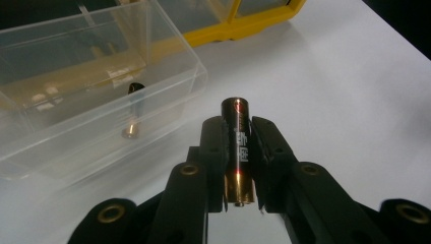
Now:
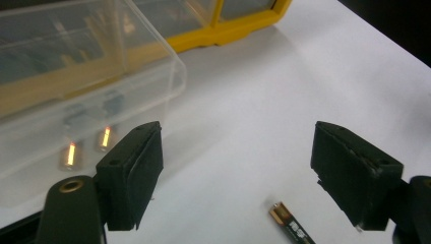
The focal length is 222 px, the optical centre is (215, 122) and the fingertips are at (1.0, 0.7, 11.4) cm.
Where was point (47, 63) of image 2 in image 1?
[79, 55]
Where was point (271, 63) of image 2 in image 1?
[283, 59]
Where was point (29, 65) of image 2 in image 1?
[65, 56]
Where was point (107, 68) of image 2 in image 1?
[129, 59]
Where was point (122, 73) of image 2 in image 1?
[144, 66]
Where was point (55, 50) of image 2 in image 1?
[86, 42]
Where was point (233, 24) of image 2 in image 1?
[249, 20]
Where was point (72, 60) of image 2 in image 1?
[101, 52]
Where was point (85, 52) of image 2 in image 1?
[112, 45]
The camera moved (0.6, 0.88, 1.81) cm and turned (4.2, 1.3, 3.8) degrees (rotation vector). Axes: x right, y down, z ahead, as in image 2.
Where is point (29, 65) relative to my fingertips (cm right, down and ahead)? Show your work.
Same point in image 1: (65, 56)
Lens distortion: small
Corrected for the turn = (65, 56) rotated by (-4.2, -1.3, -3.8) degrees = (57, 83)
Disparity in x = 57 - 29 = 28 px
Pixels from centre = 57 - 215 = -158 px
Depth = (focal length · move right - pixels from centre · move ahead) / disparity = (222 · 0.6 - (-158) · 1.81) / 28 = (133.2 - (-285.98)) / 28 = 419.18 / 28 = 15.0 cm
Right of the camera = (x - centre x) · depth / focal length = (29 - 215) · 15.0 / 222 = -12.6 cm
Down from the camera = (y - centre y) · depth / focal length = (65 - 122) · 15.0 / 222 = -3.9 cm
From the fingertips = (right, down, depth) - fingertips = (-12.6, -3.9, 15.0) - (1.0, 0.7, 11.4) = (-13.6, -4.6, 3.6) cm
Between the fingers? no
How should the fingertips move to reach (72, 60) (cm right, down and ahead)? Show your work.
Same point in image 1: (101, 52)
Lens distortion: small
Corrected for the turn = (101, 52) rotated by (-4.2, -1.3, -3.8) degrees = (93, 77)
Disparity in x = 93 - 72 = 21 px
Pixels from centre = 93 - 215 = -122 px
Depth = (focal length · move right - pixels from centre · move ahead) / disparity = (222 · 0.6 - (-122) · 1.81) / 21 = (133.2 - (-220.82)) / 21 = 354.02 / 21 = 16.9 cm
Right of the camera = (x - centre x) · depth / focal length = (72 - 215) · 16.9 / 222 = -10.9 cm
Down from the camera = (y - centre y) · depth / focal length = (60 - 122) · 16.9 / 222 = -4.7 cm
From the fingertips = (right, down, depth) - fingertips = (-10.9, -4.7, 16.9) - (1.0, 0.7, 11.4) = (-11.9, -5.4, 5.5) cm
Between the fingers? no
